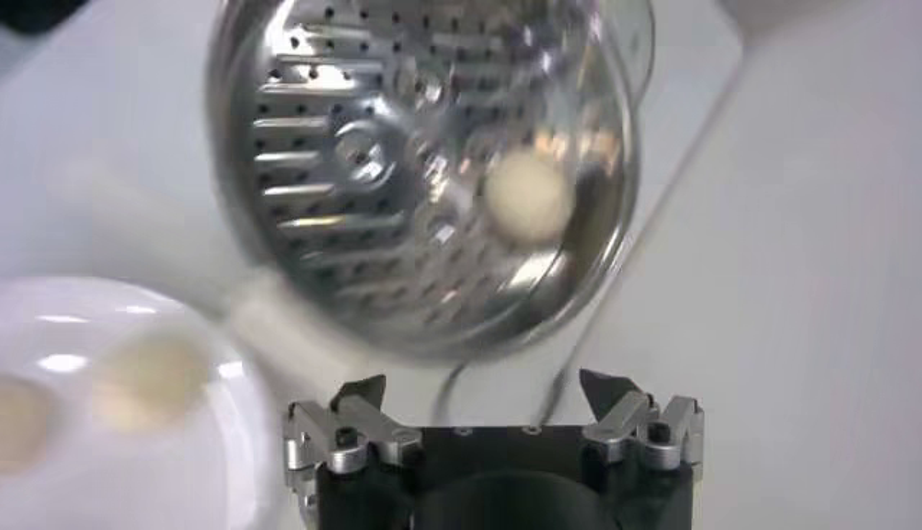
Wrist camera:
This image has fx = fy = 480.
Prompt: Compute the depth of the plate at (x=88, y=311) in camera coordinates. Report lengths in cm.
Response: 38.6 centimeters.

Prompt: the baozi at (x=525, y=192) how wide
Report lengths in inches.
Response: 2.5 inches.

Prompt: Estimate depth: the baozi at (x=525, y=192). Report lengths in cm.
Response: 35.6 centimeters.

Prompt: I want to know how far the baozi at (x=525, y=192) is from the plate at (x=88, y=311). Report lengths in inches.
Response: 14.5 inches.

